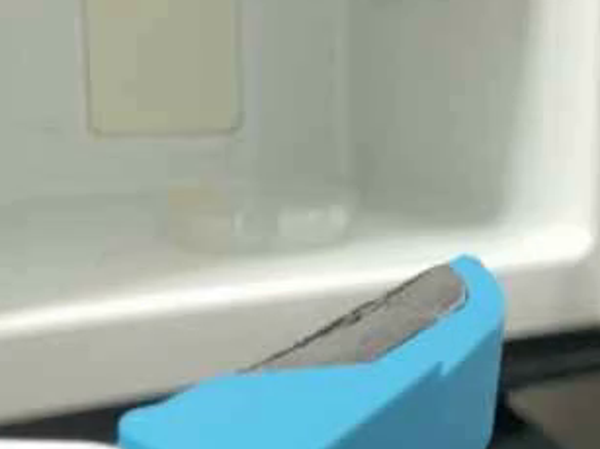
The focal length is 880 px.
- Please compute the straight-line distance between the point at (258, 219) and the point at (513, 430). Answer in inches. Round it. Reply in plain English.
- The direct distance between the point at (258, 219) and the point at (513, 430) works out to 5 inches.
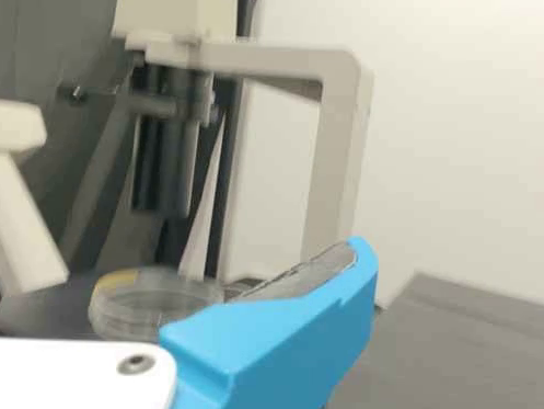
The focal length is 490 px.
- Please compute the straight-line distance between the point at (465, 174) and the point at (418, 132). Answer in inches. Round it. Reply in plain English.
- The direct distance between the point at (465, 174) and the point at (418, 132) works out to 5 inches.
